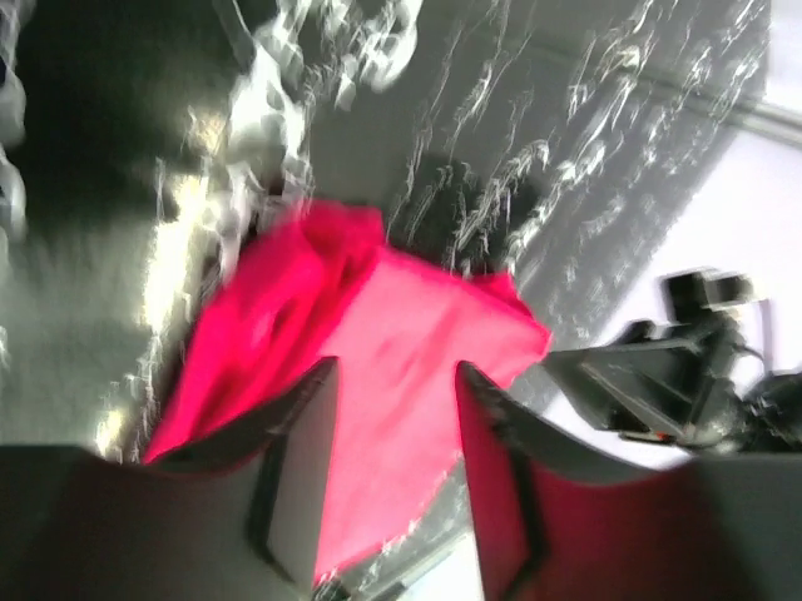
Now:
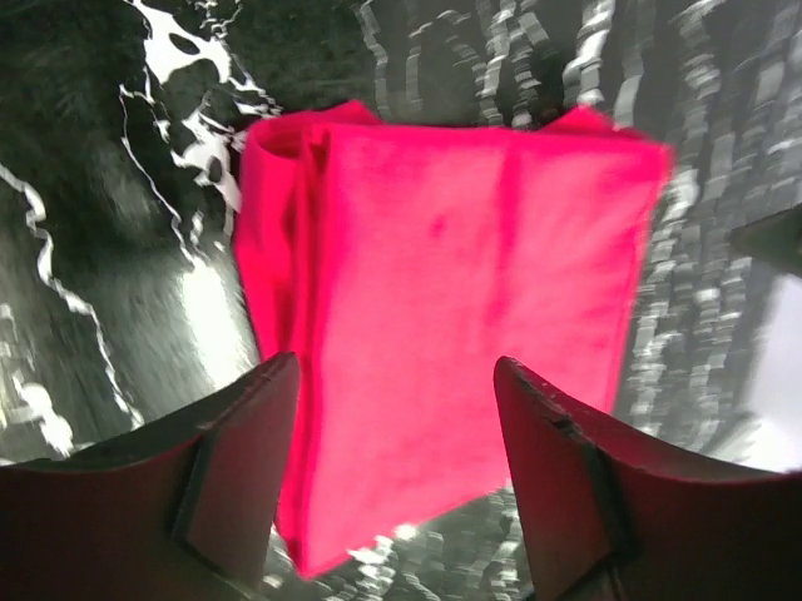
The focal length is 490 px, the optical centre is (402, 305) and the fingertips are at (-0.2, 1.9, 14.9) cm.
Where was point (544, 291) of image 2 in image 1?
[425, 416]
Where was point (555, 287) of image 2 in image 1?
[434, 417]
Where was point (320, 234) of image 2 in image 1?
[309, 334]
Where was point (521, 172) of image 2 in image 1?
[459, 319]
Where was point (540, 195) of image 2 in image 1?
[462, 342]
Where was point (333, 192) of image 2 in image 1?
[345, 302]
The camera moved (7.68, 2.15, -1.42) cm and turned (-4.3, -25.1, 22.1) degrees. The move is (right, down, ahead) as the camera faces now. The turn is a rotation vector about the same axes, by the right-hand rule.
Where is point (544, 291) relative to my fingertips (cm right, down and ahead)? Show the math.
Same point in image 1: (425, 416)
Lens distortion: small
Corrected for the turn = (425, 416) rotated by (4.3, 25.1, -22.1) degrees = (694, 327)
Disparity in x = 694 - 544 = 150 px
Pixels from centre = 694 - 402 = 292 px
Depth = (focal length · move right - pixels from centre · move ahead) / disparity = (490 · 7.68 - 292 · (-1.42)) / 150 = (3763.2 - (-414.64)) / 150 = 4177.84 / 150 = 27.9 cm
Right of the camera = (x - centre x) · depth / focal length = (544 - 402) · 27.9 / 490 = 8.1 cm
Down from the camera = (y - centre y) · depth / focal length = (291 - 305) · 27.9 / 490 = -0.8 cm
Offset = (right, down, depth) - fingertips = (8.1, -0.8, 27.9) - (-0.2, 1.9, 14.9) = (8.3, -2.7, 13.0) cm
Would closing now pinch that exact spot? no
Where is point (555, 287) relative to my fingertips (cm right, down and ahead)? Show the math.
Same point in image 1: (434, 417)
Lens distortion: small
Corrected for the turn = (434, 417) rotated by (4.3, 25.1, -22.1) degrees = (705, 325)
Disparity in x = 705 - 555 = 150 px
Pixels from centre = 705 - 402 = 303 px
Depth = (focal length · move right - pixels from centre · move ahead) / disparity = (490 · 7.68 - 303 · (-1.42)) / 150 = (3763.2 - (-430.26)) / 150 = 4193.46 / 150 = 28.0 cm
Right of the camera = (x - centre x) · depth / focal length = (555 - 402) · 28.0 / 490 = 8.7 cm
Down from the camera = (y - centre y) · depth / focal length = (287 - 305) · 28.0 / 490 = -1.0 cm
Offset = (right, down, depth) - fingertips = (8.7, -1.0, 28.0) - (-0.2, 1.9, 14.9) = (8.9, -2.9, 13.1) cm
Would closing now pinch that exact spot? no
